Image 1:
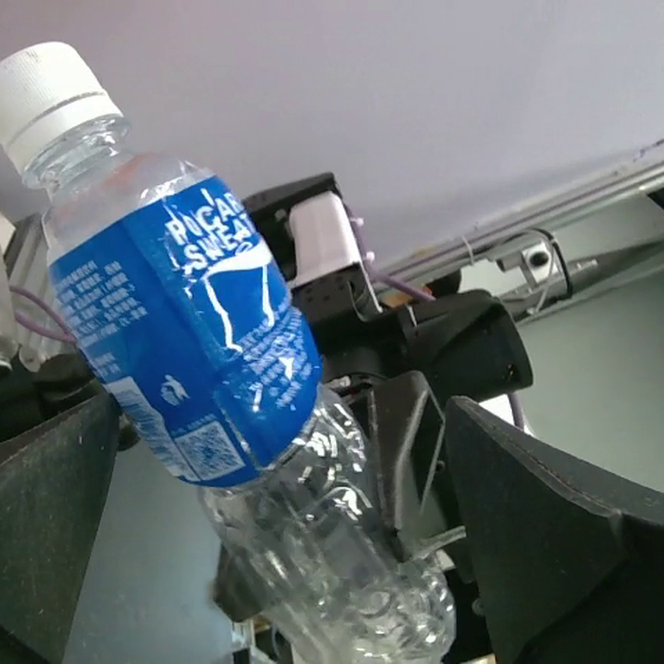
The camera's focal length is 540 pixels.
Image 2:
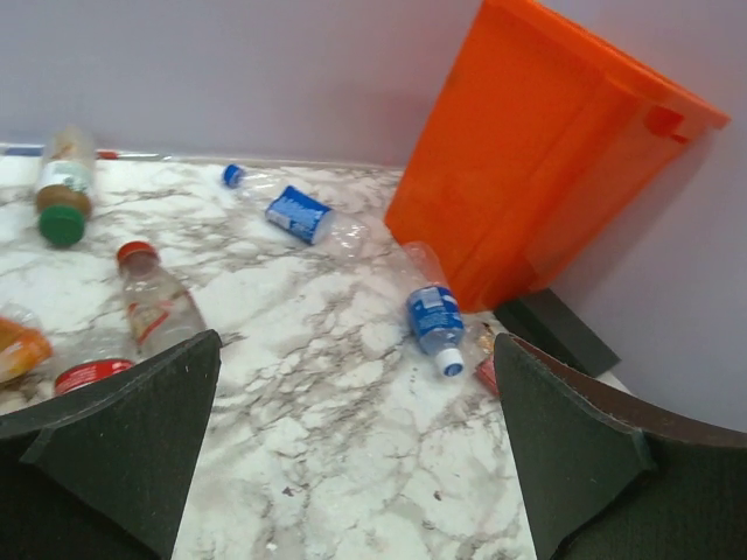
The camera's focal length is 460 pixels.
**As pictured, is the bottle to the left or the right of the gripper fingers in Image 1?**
Left.

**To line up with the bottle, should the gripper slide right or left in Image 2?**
Left.

